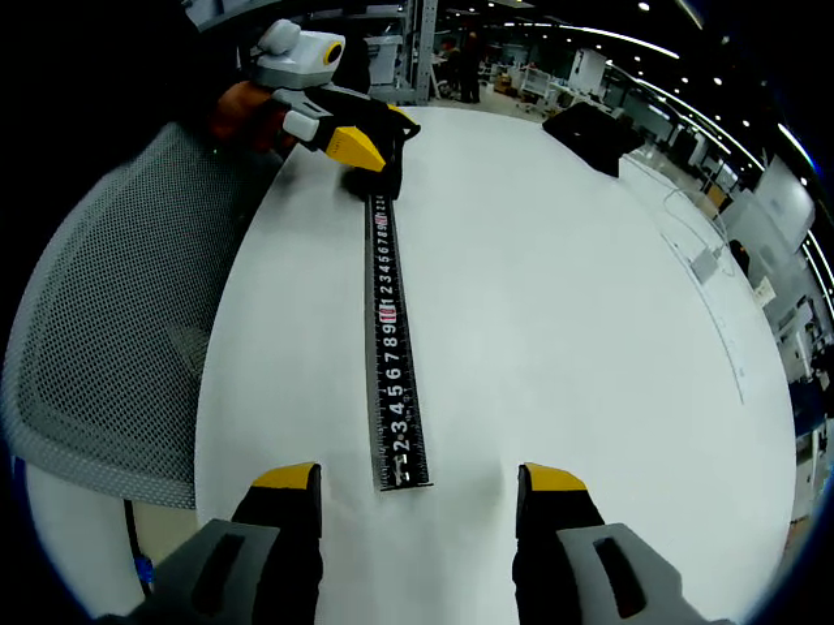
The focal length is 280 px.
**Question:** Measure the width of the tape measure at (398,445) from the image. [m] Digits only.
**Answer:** 0.026

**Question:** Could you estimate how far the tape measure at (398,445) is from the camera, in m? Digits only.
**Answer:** 0.132

